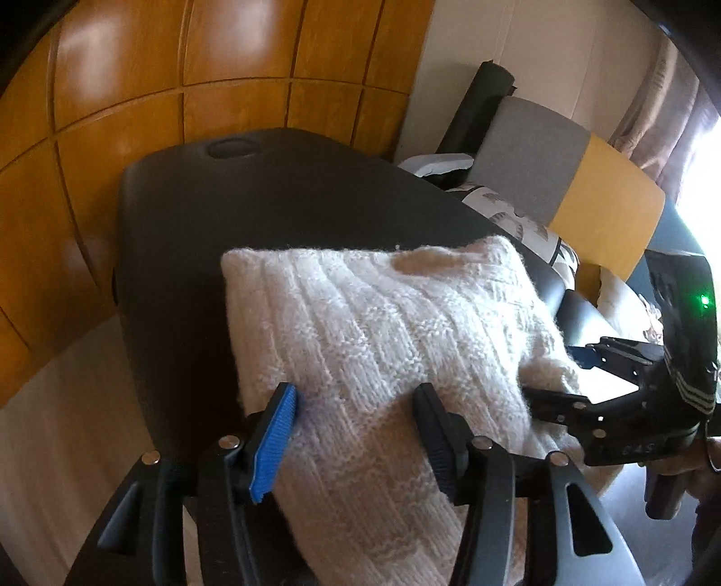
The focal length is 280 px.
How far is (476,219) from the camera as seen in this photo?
1.449 feet

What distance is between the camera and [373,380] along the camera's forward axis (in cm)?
11.7

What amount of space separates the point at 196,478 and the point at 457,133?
1.278m

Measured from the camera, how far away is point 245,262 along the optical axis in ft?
0.573

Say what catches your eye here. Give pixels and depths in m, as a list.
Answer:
- black padded table (271, 203): 0.351 m
- white knitted sweater (383, 334): 0.133 m

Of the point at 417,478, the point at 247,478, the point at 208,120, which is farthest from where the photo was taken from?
the point at 208,120

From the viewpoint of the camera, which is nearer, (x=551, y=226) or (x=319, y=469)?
(x=319, y=469)

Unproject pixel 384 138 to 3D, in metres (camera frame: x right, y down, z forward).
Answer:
(0.143, -0.859, 1.154)

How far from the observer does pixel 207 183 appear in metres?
0.376

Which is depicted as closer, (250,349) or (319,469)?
(319,469)

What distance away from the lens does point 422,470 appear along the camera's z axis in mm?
96

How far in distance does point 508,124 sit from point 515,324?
108.4 centimetres

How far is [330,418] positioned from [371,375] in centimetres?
2.6

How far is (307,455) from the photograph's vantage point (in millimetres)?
103

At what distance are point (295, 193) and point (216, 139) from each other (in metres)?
0.428

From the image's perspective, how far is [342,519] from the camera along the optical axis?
91mm

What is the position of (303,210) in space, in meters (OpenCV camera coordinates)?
(-0.070, -0.139, 0.349)

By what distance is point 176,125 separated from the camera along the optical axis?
0.496 m
